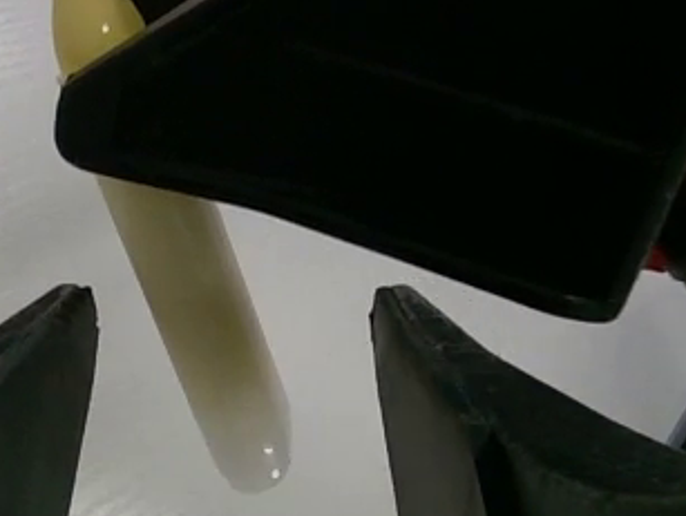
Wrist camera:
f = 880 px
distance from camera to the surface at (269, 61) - 4.3in.
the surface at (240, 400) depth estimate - 5.6in.
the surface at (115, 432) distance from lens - 9.6in.
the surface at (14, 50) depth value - 9.5in.
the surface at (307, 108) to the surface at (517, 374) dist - 1.6in.
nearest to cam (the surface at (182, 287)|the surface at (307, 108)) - The surface at (307, 108).
